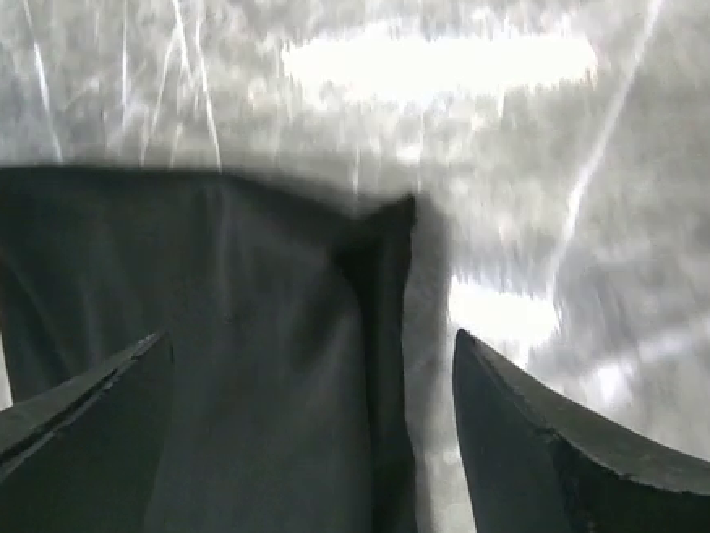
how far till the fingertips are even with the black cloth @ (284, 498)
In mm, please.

22mm

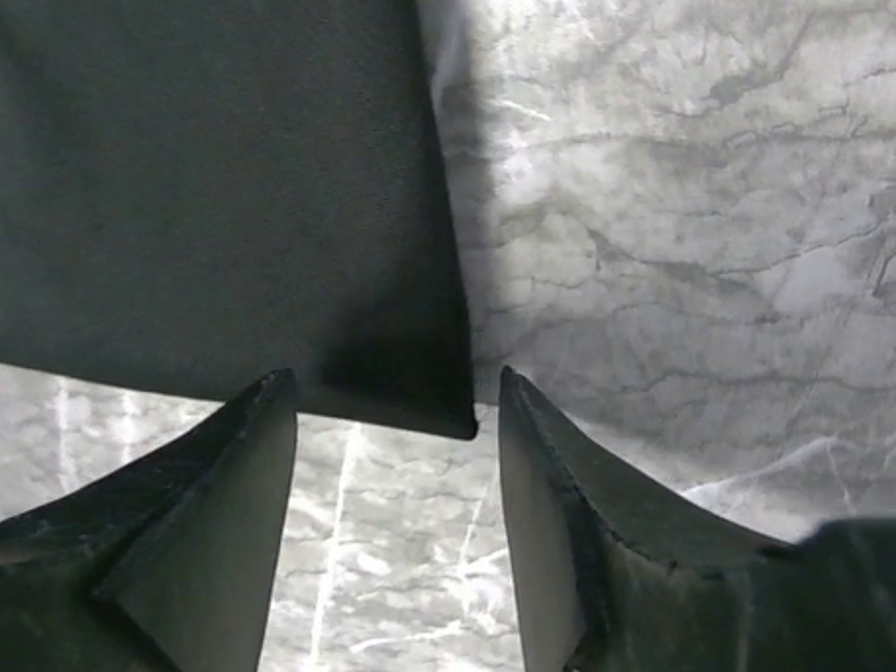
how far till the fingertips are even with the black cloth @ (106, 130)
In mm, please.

54mm

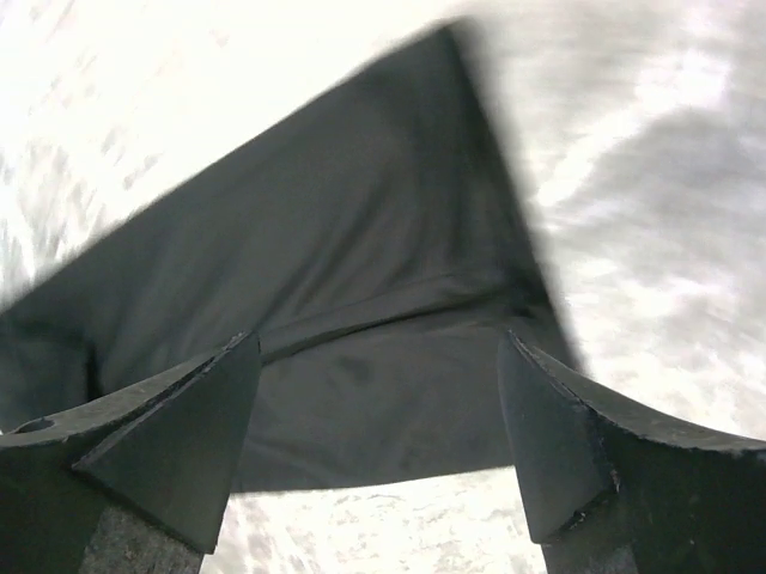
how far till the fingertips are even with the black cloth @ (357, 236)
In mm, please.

102mm

